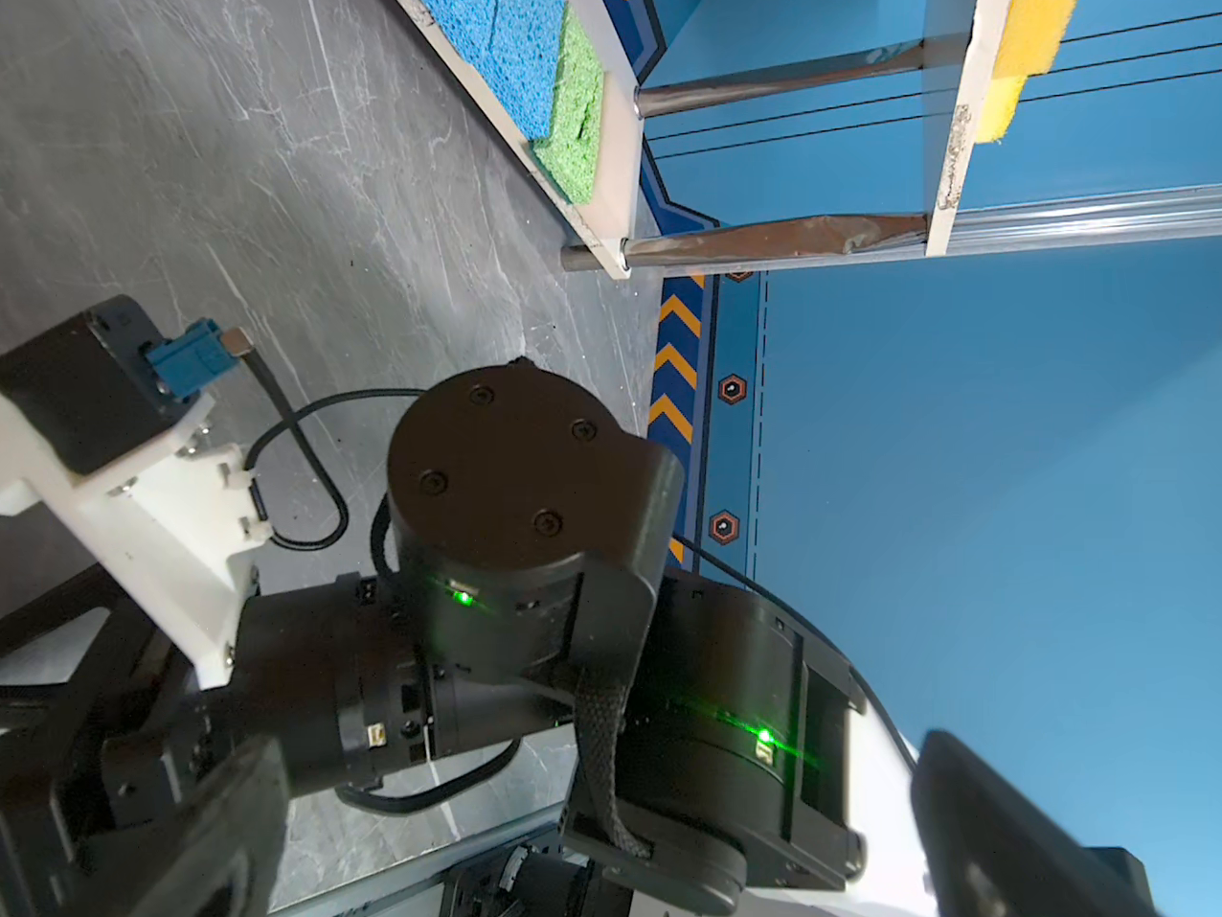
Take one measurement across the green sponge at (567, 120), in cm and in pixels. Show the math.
Physical size ≈ 12.2 cm
Opposite edges: (560, 189), (579, 22)
Size in the image = √((579 − 560)² + (189 − 22)²) = 168 px
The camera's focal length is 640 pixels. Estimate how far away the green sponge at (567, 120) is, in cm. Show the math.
Depth = focal length × physical size ÷ size in the image = 640 × 12.2 ÷ 168 = 46.5 cm
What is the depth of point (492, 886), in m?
0.51
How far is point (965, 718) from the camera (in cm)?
74.1
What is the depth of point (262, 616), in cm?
18.9
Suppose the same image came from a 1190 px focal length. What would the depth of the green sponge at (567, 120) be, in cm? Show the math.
Depth = focal length × physical size ÷ size in the image = 1190 × 12.2 ÷ 168 = 86.4 cm
